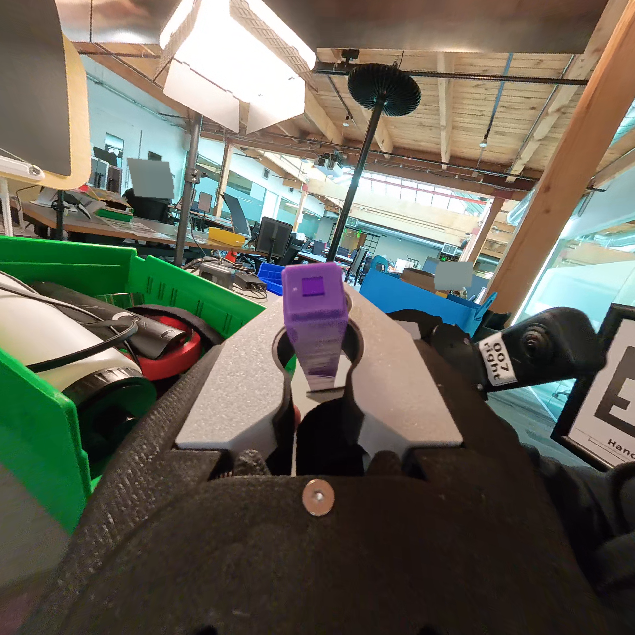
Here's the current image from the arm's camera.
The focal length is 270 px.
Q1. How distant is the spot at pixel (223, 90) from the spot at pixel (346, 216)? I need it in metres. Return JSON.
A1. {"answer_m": 1.03}

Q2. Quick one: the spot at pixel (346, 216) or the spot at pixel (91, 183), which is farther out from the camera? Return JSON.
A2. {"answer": "spot at pixel (91, 183)"}

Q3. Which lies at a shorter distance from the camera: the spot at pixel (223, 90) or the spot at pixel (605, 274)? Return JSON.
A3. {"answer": "spot at pixel (223, 90)"}

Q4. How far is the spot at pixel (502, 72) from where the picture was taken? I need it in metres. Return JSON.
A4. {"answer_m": 3.01}

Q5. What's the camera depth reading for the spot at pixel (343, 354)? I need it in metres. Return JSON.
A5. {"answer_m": 0.44}

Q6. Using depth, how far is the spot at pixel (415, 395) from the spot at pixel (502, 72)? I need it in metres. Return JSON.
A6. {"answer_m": 4.55}

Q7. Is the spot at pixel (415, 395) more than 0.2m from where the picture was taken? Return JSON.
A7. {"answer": false}

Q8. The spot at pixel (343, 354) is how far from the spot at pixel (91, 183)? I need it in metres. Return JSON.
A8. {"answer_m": 3.90}

